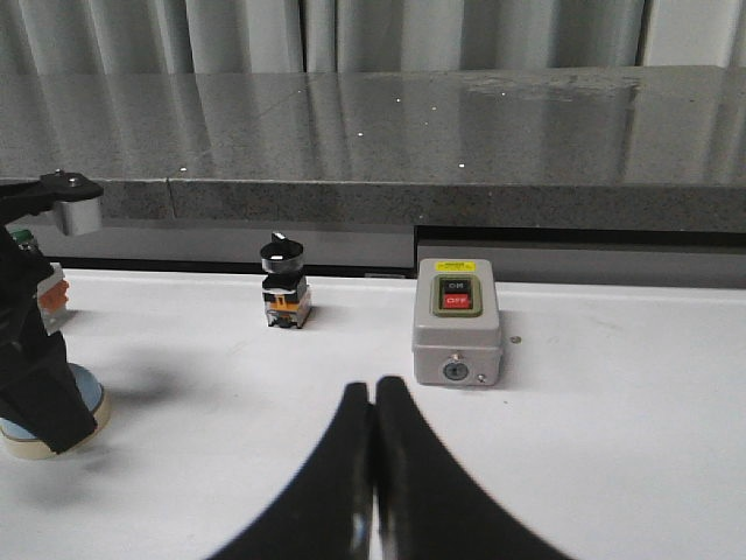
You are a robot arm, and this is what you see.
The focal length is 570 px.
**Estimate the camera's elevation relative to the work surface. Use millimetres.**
The camera is 260 millimetres above the work surface.

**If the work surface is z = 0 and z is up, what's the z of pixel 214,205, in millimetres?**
Relative to the work surface, the height of pixel 214,205 is 73 millimetres.

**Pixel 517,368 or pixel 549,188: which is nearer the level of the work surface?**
Of pixel 517,368 and pixel 549,188, pixel 517,368 is lower.

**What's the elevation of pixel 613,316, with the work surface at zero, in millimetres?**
Pixel 613,316 is 0 millimetres above the work surface.

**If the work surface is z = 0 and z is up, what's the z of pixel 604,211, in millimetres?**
Pixel 604,211 is 74 millimetres above the work surface.

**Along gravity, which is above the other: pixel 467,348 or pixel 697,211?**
Of pixel 467,348 and pixel 697,211, pixel 697,211 is higher.

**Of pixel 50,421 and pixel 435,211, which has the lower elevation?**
The one that's lower is pixel 50,421.

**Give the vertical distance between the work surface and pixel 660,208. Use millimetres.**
Measured up from the work surface, pixel 660,208 is at 78 millimetres.

